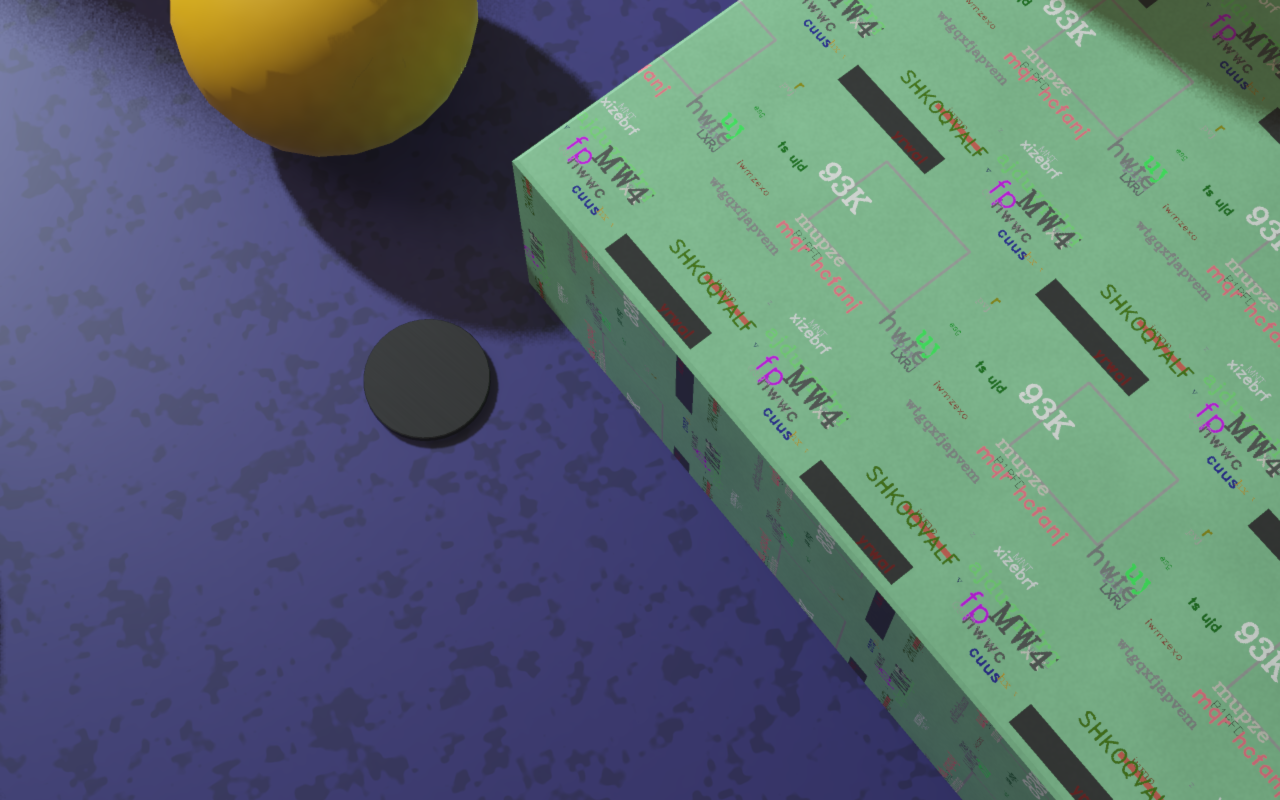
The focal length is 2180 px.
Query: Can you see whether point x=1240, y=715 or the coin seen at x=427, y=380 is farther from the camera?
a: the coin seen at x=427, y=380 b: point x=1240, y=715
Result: a
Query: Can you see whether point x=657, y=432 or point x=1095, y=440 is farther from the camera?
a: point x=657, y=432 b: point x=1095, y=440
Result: a
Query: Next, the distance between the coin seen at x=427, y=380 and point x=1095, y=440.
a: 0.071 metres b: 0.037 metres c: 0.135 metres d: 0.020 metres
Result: c
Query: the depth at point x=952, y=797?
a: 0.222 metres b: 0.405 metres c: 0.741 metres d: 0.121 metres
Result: b
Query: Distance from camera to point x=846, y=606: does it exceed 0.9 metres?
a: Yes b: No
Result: b
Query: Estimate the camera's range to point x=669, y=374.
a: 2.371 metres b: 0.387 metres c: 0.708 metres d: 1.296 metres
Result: b
